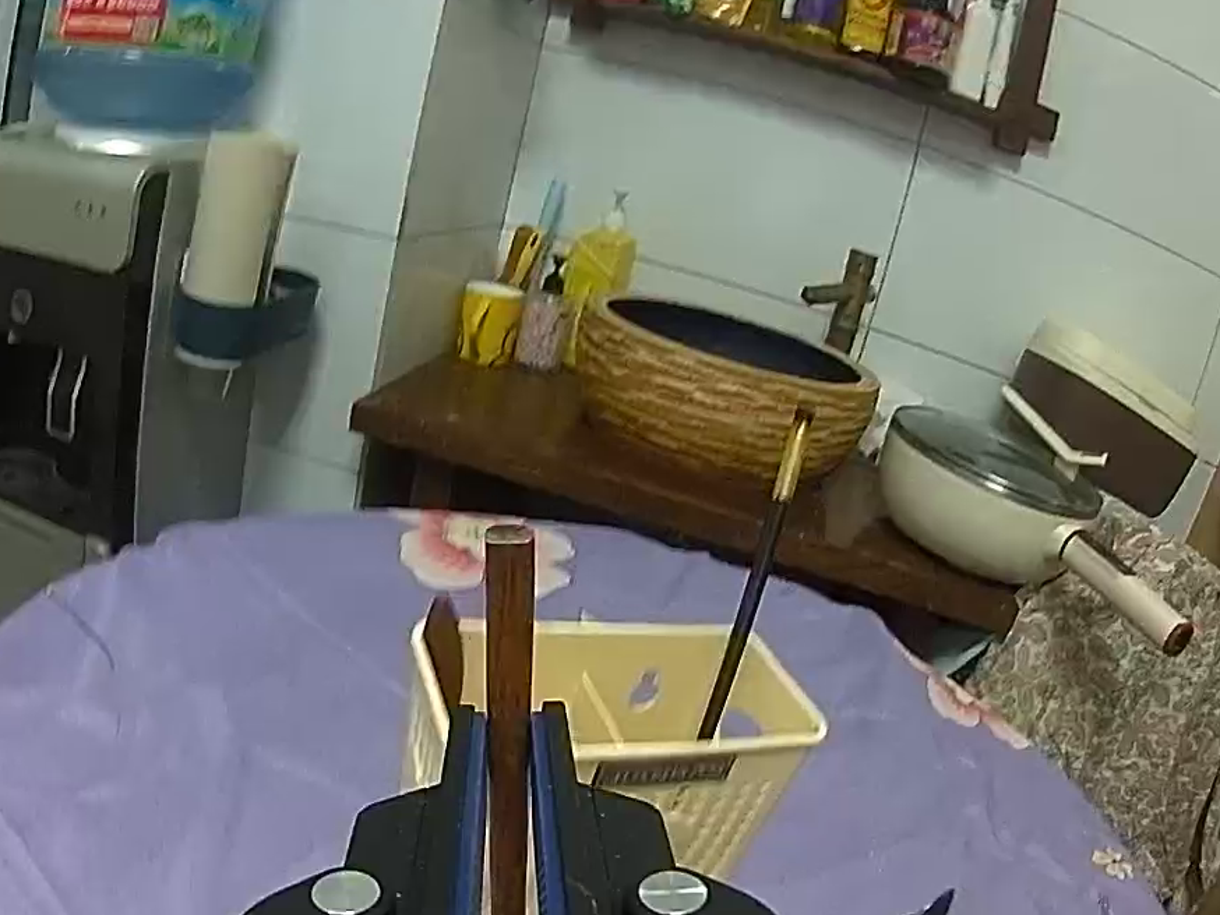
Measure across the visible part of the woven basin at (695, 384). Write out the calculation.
Actual size ~ 34.6 cm
Opposite edges: (578, 345), (859, 439)
Size in pixels = sqrt((859 - 578)**2 + (439 - 345)**2) = 296 px
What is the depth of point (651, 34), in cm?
114.8
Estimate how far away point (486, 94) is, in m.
1.062
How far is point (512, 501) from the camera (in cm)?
102.0
